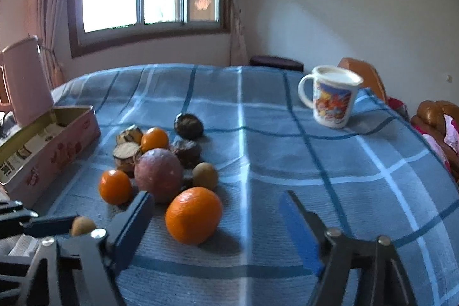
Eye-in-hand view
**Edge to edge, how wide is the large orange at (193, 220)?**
Close to 3.8 centimeters.

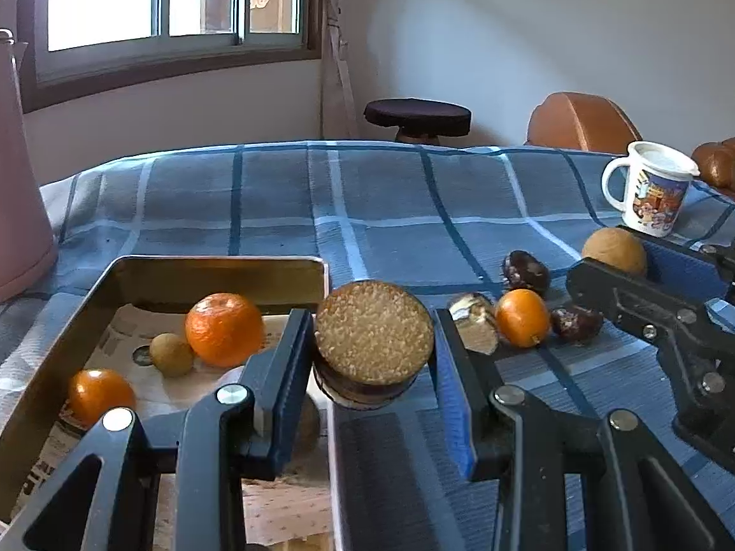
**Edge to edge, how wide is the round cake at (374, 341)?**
Close to 3.2 centimeters.

